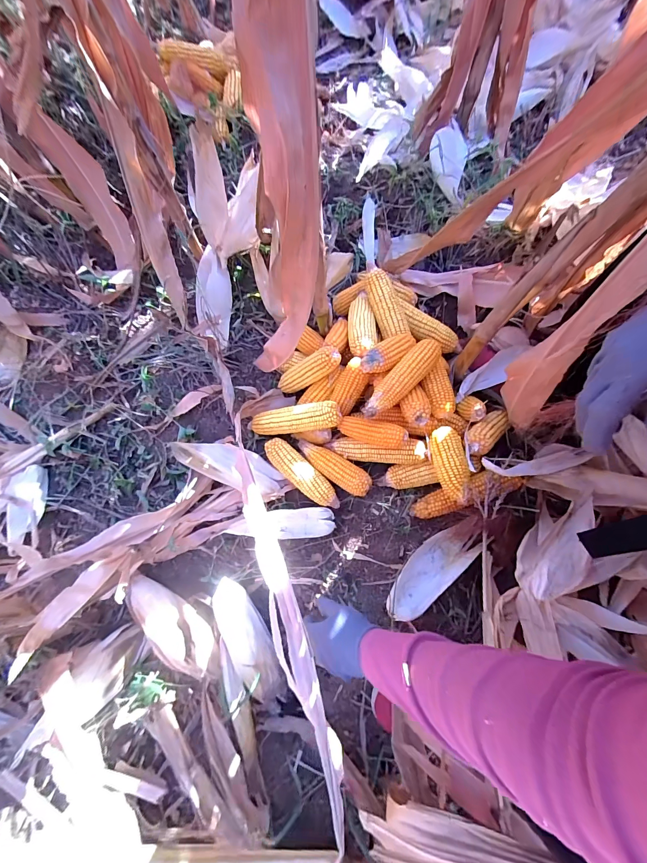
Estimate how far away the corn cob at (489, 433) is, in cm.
61.2
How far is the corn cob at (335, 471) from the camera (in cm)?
62.4
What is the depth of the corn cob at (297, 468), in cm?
61.7
